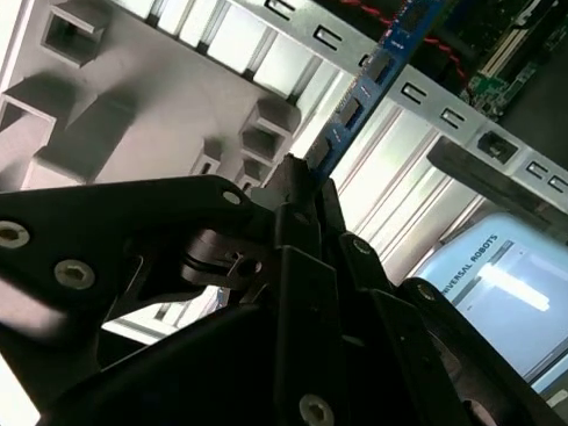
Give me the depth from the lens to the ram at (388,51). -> 15.1 cm
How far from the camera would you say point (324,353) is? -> 7.8 cm
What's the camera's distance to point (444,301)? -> 12.5 cm
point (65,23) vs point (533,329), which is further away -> Point (533,329)
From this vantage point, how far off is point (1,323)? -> 7.0 cm
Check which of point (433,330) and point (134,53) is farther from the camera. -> Point (134,53)
